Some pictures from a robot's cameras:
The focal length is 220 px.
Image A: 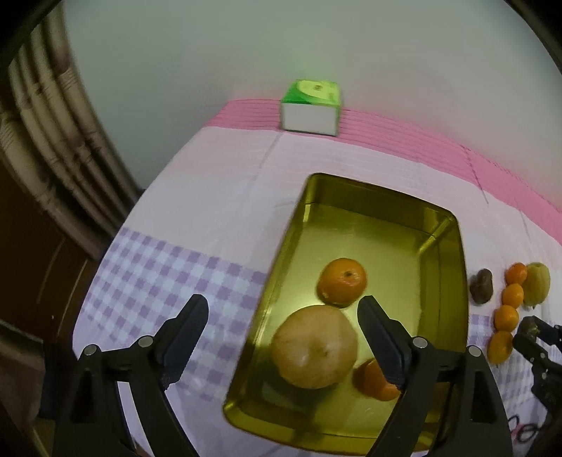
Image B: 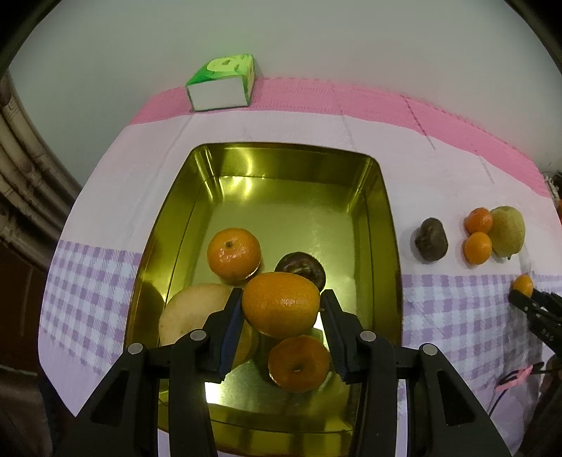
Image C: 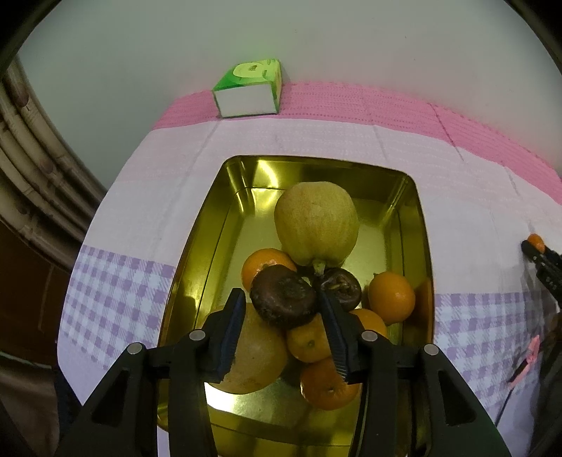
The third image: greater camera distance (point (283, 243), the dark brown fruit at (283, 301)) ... point (283, 243)
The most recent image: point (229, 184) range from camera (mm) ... 198
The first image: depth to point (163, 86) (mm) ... 416
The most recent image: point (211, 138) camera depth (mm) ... 279
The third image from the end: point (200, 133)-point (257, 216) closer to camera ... point (257, 216)
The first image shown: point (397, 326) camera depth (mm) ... 79
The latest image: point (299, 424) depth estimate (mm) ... 114
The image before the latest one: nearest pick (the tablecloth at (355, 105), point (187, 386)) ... point (187, 386)
